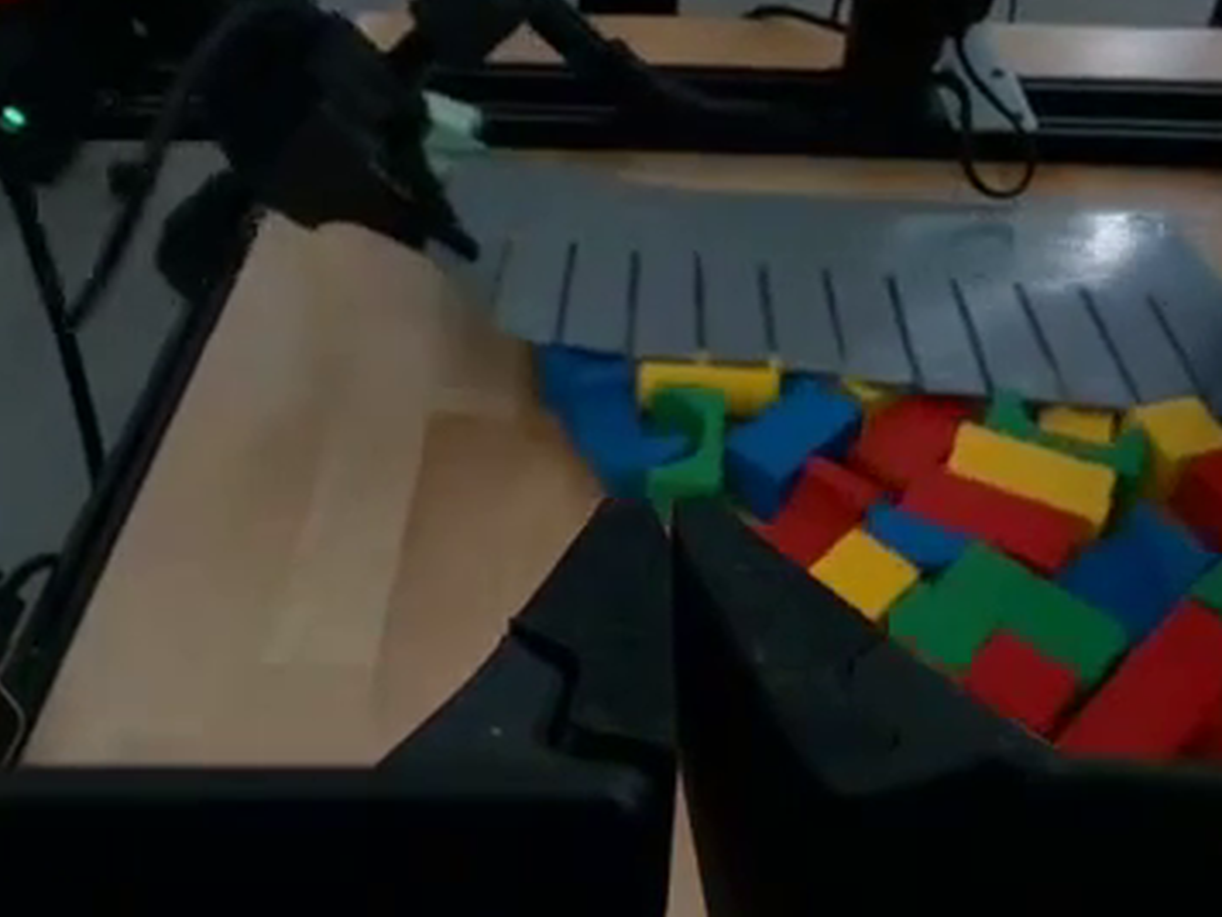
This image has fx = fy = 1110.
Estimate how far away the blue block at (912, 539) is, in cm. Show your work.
Real size ≈ 3.5 cm
Endpoints: (865, 519), (956, 559)
Size in the image = √((956 − 865)² + (559 − 519)²) = 99 px
Depth = focal length × real size ÷ size in the image = 1110 × 3.5 ÷ 99 = 39.2 cm
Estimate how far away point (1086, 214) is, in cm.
59.7
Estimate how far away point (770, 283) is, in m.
0.541
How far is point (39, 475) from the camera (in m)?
1.446
